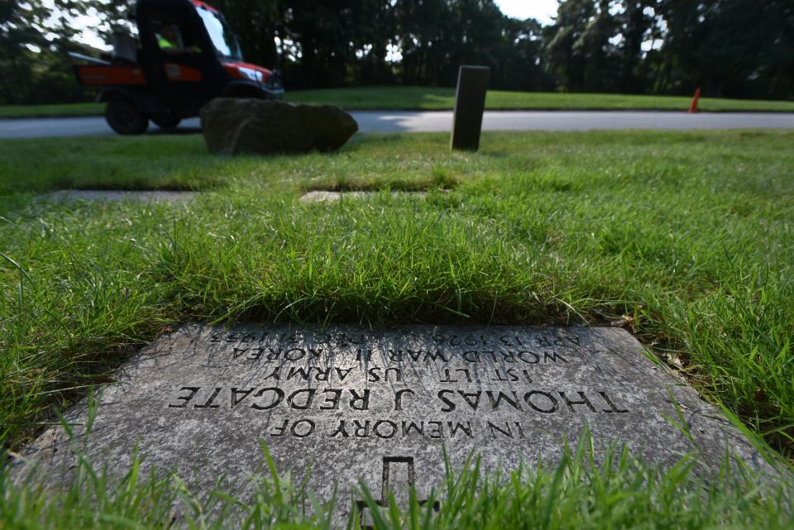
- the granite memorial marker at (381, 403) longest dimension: 0.58m
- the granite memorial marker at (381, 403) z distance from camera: 0.40m
